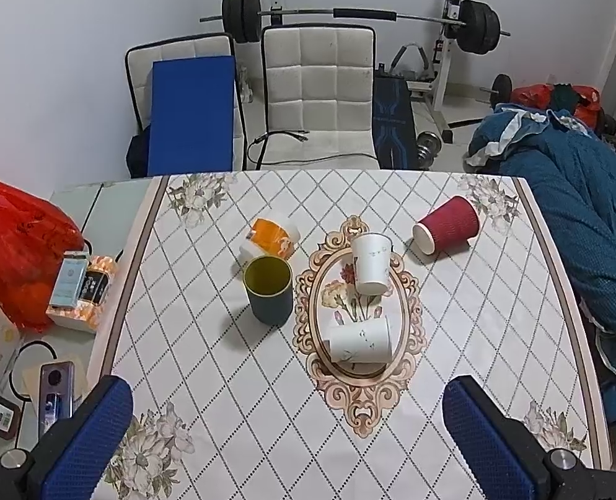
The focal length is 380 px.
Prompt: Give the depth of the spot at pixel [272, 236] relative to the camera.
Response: 0.63 m

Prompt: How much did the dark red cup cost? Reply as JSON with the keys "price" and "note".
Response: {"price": null, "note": "The photo doesn't show what the cup cost, so I can't tell."}

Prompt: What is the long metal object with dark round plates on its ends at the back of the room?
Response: It is a barbell loaded with weight plates.

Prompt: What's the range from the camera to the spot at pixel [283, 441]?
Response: 0.49 m

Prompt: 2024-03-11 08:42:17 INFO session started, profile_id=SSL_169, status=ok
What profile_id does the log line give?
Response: SSL_169

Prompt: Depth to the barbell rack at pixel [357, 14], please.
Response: 1.75 m

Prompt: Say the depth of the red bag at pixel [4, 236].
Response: 0.51 m

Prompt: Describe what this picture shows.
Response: Several paper-style cups, some upright and some on their sides, sit on a table with a patterned floral cover, with chairs and weightlifting gear behind it.

